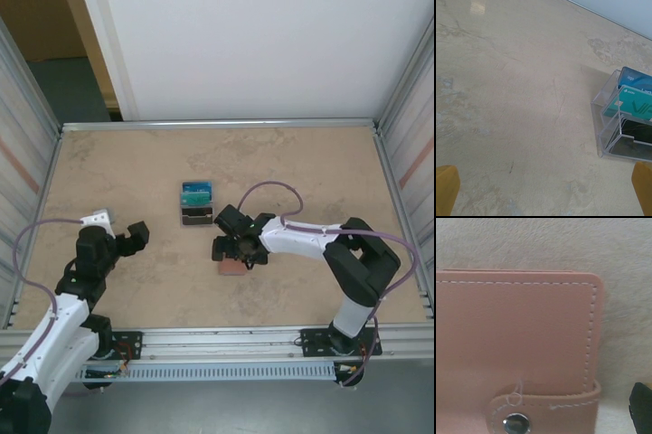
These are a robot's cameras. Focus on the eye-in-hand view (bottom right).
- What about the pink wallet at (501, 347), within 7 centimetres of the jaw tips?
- Yes
